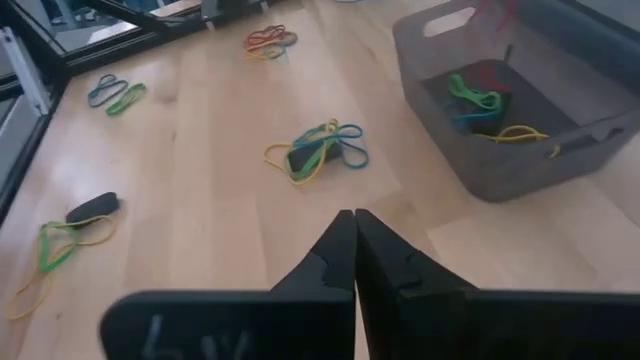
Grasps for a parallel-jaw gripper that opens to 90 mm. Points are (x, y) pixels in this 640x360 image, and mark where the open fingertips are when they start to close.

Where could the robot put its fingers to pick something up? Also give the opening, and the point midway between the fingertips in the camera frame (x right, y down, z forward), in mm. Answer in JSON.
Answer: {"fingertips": [[103, 191], [110, 226]], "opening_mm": 63, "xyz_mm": [-245, 33, 374]}

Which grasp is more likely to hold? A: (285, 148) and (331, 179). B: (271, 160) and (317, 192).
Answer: A

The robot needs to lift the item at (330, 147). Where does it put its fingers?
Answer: [[283, 161], [356, 142]]

